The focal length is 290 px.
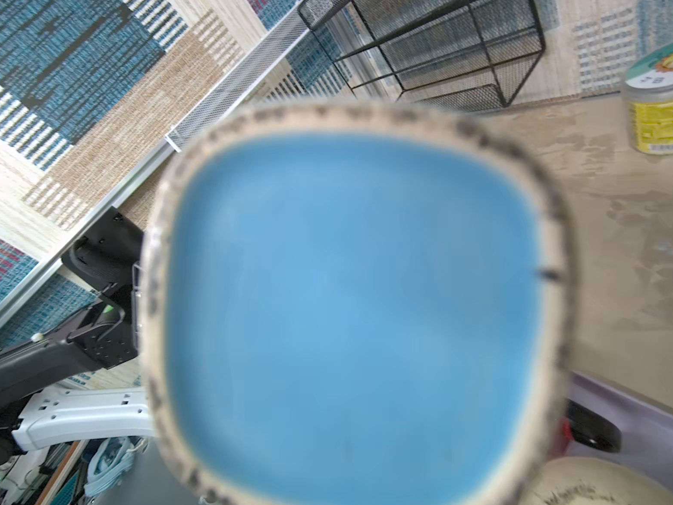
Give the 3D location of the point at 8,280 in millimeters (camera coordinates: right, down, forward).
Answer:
(-642, 52, 509)

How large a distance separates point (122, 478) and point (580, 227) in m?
0.968

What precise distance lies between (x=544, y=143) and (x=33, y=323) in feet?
3.317

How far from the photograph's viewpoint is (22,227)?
1.650ft

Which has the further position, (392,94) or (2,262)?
(392,94)

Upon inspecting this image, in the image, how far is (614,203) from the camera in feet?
1.260

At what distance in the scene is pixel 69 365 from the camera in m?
0.307

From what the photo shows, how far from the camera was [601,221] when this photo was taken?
38.1 cm

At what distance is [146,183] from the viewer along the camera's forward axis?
0.596m

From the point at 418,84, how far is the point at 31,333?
1.006 m

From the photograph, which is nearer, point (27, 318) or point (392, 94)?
point (27, 318)

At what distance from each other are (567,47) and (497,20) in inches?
4.57

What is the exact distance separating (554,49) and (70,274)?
98.6cm

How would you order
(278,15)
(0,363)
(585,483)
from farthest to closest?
(278,15) → (0,363) → (585,483)

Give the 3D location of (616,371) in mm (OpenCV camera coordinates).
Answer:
(252, 101, 293)

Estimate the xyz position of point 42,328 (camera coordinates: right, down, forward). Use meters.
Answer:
(-0.620, 0.150, 0.556)

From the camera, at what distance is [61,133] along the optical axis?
0.504 meters

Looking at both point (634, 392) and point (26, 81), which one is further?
point (26, 81)

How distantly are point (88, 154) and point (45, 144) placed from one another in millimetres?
67

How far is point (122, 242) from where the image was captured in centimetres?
27.7

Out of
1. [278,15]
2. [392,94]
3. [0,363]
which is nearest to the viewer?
[0,363]

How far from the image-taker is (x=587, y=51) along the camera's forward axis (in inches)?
19.34

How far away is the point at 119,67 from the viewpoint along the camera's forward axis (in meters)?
0.530
